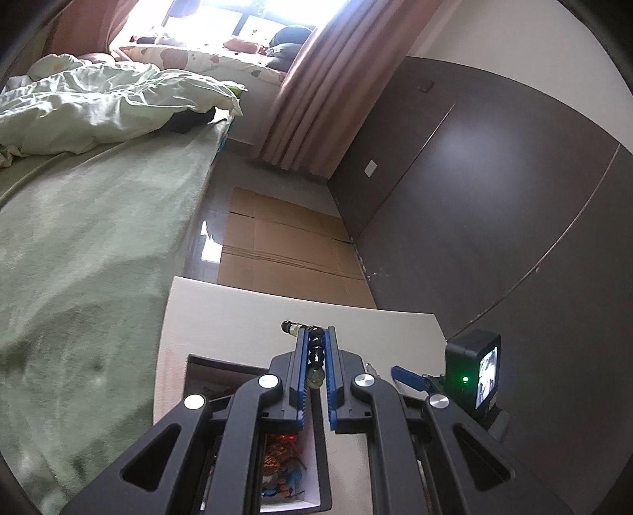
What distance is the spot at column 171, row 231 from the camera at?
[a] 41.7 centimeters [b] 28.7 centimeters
[b] 28.7 centimeters
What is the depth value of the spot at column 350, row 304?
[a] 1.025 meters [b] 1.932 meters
[a] 1.025 meters
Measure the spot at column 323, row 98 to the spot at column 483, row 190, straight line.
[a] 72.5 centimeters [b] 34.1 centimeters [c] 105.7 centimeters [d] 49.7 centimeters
[c] 105.7 centimeters
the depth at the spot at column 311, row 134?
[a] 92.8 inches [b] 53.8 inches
[b] 53.8 inches
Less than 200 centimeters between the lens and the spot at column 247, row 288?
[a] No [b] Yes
[b] Yes
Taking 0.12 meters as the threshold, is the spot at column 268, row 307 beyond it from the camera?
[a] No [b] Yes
[b] Yes
